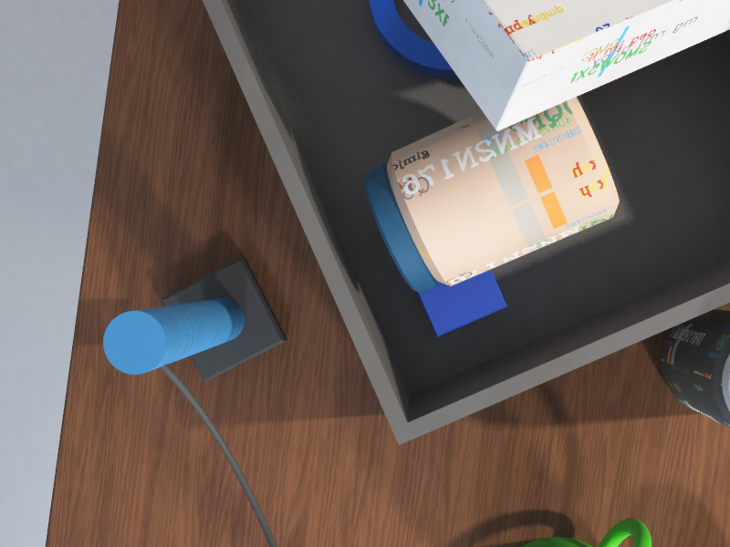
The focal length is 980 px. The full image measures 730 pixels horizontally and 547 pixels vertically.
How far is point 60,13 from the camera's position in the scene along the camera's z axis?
1281 mm

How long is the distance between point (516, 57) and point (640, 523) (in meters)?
0.29

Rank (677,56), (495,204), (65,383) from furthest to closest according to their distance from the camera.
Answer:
(65,383), (677,56), (495,204)

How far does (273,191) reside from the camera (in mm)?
660

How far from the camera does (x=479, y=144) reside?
528 mm

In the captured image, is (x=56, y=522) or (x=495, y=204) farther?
(x=56, y=522)

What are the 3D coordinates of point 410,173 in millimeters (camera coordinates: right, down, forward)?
(25, -55, 536)

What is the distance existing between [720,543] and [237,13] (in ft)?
1.53

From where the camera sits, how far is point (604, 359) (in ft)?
2.13

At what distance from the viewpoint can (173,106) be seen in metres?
0.66

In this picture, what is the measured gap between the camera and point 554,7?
18.47 inches

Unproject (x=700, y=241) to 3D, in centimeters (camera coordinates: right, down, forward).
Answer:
(21.9, -2.1, 64.2)

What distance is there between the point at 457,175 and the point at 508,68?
0.243 ft

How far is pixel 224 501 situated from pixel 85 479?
0.316 feet

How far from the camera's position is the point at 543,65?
46.6 centimetres

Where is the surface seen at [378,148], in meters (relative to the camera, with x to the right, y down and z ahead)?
(0.009, -0.084, 0.653)

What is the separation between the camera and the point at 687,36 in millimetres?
534

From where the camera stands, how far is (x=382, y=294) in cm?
65.3

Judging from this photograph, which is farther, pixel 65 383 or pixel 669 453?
pixel 65 383

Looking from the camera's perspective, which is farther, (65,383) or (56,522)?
(65,383)

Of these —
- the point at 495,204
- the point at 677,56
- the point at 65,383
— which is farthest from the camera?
the point at 65,383

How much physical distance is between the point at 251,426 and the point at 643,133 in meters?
0.33

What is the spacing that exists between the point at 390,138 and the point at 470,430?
0.663 feet
